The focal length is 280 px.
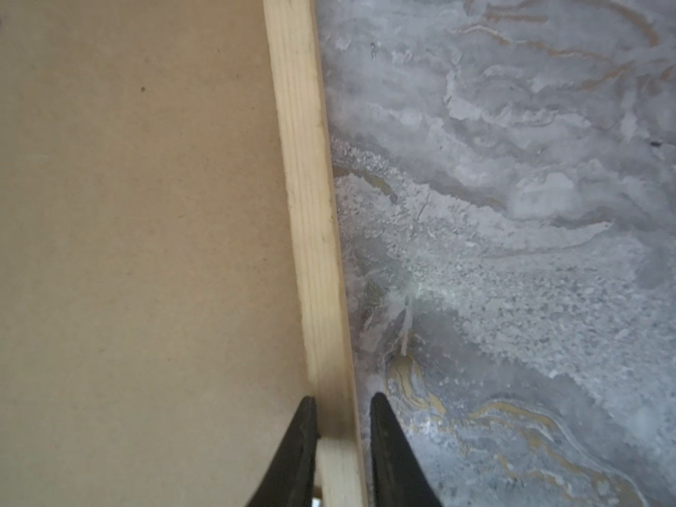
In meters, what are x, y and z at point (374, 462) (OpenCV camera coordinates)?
(0.011, 0.057, 0.084)

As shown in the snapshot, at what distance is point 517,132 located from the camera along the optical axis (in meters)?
0.103

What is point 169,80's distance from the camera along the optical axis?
102 mm

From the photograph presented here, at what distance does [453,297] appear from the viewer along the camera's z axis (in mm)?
111

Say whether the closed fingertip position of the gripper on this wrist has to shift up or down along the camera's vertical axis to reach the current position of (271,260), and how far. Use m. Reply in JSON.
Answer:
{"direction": "up", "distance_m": 0.047}

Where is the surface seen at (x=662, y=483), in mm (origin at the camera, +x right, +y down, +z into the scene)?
(128, 85, 111)

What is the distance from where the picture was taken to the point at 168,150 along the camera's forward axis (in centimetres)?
10.4

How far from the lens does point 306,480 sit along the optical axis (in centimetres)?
6.7

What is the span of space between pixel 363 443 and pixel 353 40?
0.149m

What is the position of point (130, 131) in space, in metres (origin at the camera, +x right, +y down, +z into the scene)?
(-0.075, -0.042, 0.104)

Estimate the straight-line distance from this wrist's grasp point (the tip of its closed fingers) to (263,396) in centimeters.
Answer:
3.3

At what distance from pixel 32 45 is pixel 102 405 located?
0.424 feet

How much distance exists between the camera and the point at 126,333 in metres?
0.111

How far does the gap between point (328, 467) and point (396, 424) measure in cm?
3.6

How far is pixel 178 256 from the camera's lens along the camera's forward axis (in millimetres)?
107

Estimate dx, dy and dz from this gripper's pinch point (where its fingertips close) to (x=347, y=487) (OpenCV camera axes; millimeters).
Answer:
(3, 25, 2)

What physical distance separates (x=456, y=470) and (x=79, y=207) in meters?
0.176

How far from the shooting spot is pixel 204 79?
102mm

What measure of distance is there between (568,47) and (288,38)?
0.326ft

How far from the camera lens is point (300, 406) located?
0.283 ft

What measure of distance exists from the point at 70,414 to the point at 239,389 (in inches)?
2.73

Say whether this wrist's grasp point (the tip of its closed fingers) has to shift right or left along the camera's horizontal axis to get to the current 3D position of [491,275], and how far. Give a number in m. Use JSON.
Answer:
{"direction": "right", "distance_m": 0.058}
